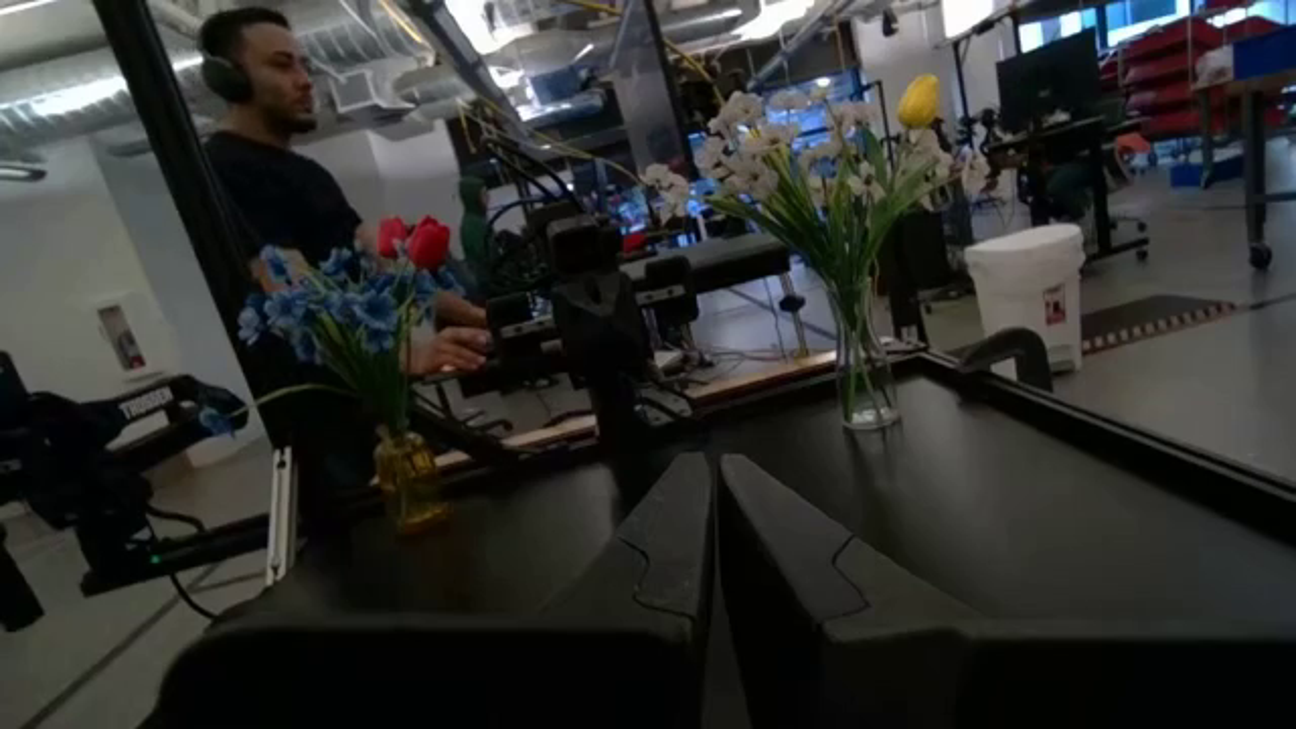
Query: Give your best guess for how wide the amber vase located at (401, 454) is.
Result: 0.06 meters
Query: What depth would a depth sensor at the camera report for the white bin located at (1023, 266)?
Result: 2.61 meters
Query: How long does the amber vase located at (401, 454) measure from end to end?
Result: 0.10 meters
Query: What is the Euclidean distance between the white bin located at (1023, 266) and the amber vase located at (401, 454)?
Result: 2.65 meters
